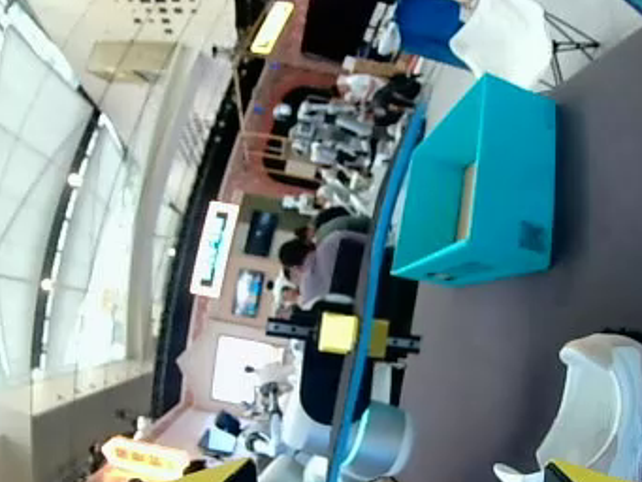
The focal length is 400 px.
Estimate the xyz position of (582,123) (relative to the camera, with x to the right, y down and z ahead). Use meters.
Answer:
(0.376, -0.200, 0.488)

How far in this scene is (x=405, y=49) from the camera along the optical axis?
2.92 m

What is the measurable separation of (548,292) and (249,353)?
6815 millimetres

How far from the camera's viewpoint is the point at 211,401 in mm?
6768

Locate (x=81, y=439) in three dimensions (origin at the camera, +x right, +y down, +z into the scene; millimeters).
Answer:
(-4148, 2892, 5092)

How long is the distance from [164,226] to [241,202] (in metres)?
1.56

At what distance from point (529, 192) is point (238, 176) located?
738.5cm

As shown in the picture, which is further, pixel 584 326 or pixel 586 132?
pixel 586 132

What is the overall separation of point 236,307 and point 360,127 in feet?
13.34

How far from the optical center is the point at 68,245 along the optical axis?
5411 mm

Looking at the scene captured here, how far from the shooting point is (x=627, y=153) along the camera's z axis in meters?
0.38

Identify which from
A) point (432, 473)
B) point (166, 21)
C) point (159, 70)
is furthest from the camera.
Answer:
point (159, 70)

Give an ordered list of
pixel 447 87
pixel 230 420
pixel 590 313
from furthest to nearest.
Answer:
pixel 447 87 → pixel 230 420 → pixel 590 313

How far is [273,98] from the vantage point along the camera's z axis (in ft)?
23.28

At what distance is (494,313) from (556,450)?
0.38m

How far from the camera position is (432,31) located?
2697mm

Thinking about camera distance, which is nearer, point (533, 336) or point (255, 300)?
point (533, 336)

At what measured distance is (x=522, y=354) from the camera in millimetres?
518

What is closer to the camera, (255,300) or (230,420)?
(230,420)

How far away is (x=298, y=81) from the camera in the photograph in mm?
7070

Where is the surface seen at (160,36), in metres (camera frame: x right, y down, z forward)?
(-2.921, -3.658, 5.919)

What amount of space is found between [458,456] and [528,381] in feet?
0.81

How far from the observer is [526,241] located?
19.84 inches
